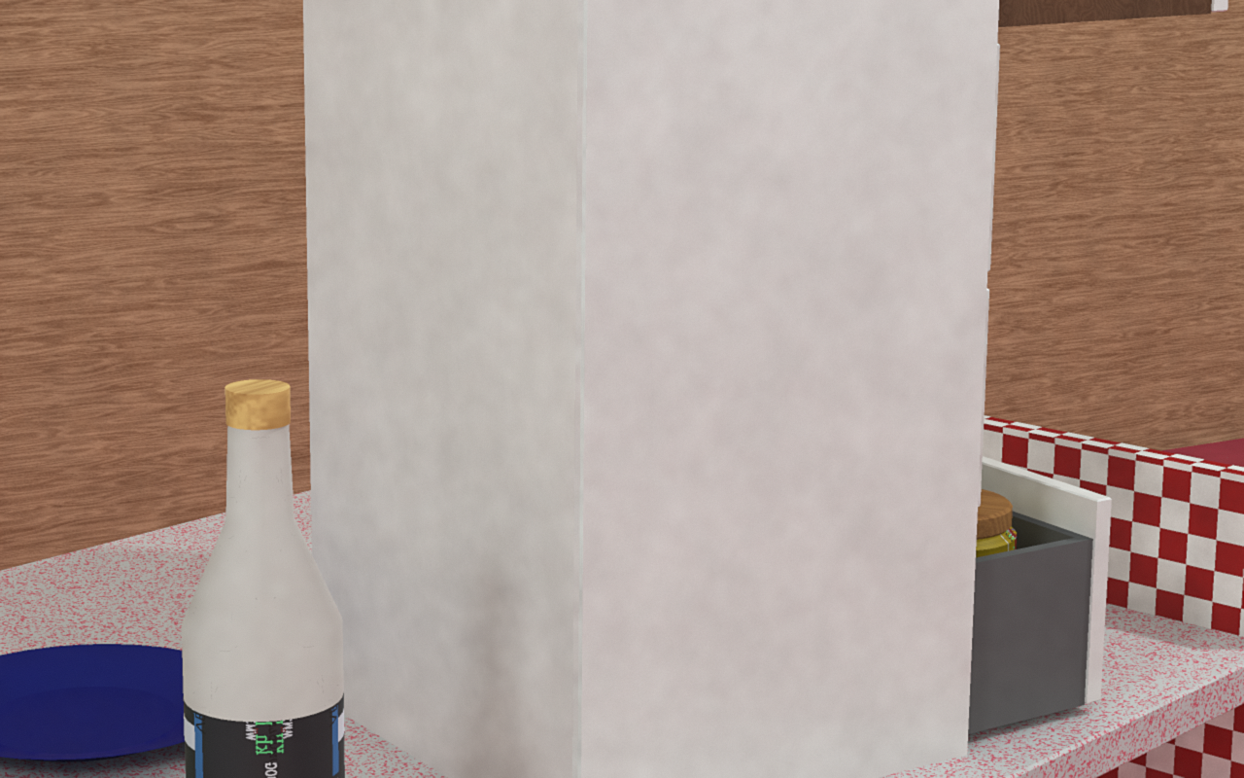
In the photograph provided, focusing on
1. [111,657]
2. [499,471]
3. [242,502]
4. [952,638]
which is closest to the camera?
[242,502]

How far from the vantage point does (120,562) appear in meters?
2.03

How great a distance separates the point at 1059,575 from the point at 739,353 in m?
0.31

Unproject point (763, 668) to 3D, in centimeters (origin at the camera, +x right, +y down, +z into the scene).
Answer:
(8.0, 15.9, 155.5)

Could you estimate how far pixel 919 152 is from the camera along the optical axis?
1545mm

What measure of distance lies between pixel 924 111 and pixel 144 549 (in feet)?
2.59

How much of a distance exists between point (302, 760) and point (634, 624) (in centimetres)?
26.6

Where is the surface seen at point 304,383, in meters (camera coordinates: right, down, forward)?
(-0.511, -0.009, 4.416)

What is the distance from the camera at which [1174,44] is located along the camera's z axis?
518.9 centimetres

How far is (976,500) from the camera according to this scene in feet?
5.32

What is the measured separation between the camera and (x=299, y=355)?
440.1cm

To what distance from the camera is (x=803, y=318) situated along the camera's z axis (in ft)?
4.99

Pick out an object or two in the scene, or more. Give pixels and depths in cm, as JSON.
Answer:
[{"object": "plate", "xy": [89, 701], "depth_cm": 172.3}]

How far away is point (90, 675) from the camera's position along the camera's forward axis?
1.76 metres

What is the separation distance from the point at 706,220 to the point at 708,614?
22.2cm

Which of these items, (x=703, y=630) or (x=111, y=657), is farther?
(x=111, y=657)

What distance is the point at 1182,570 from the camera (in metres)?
1.91

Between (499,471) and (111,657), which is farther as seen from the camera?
(111,657)
